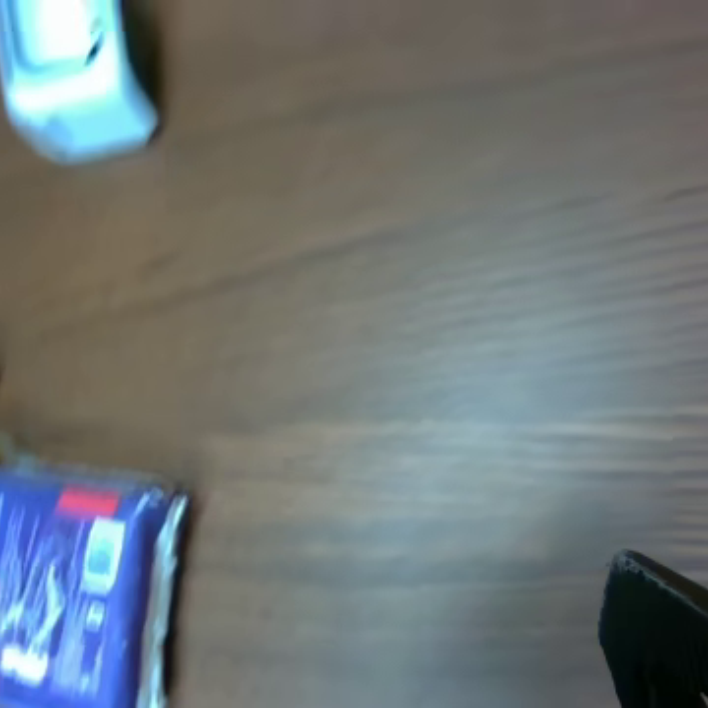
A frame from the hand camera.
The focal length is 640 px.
Camera view: the purple packet at (69, 581) left or right of the gripper? Answer in a sentence. -> To grasp the purple packet at (69, 581), the jaws have to slide left.
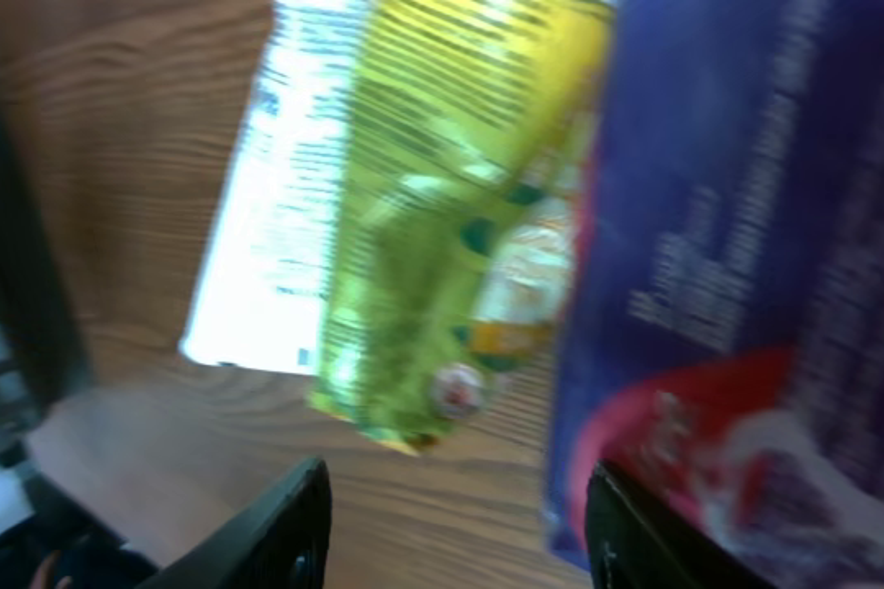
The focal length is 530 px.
Camera view: the purple rectangular plastic packet at (757, 213) left or right of the gripper? Answer in a sentence. -> To grasp the purple rectangular plastic packet at (757, 213), the jaws have to slide right.
